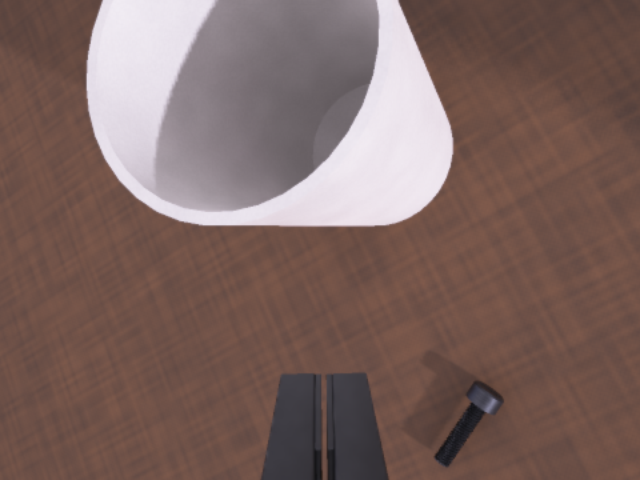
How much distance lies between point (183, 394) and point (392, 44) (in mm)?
186

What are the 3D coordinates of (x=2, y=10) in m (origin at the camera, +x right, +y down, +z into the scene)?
(-0.155, -0.112, 0.340)

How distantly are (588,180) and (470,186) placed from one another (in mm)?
39

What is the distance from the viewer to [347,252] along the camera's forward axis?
0.845 ft

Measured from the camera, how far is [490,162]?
0.24 metres

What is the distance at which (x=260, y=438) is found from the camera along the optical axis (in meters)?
0.27

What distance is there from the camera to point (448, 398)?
0.24 meters

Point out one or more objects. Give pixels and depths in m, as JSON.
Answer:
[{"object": "bolt", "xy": [470, 420], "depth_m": 0.226}, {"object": "cup", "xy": [267, 111], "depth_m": 0.234}]

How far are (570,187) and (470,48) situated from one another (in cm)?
6.1

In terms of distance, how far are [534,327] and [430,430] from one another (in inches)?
1.98

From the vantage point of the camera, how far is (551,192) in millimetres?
231

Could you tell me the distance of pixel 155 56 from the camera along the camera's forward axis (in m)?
0.19

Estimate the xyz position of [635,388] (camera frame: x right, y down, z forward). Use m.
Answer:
(0.098, 0.046, 0.215)

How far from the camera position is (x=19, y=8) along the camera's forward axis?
1.101ft

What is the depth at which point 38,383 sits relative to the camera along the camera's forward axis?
1.018 ft
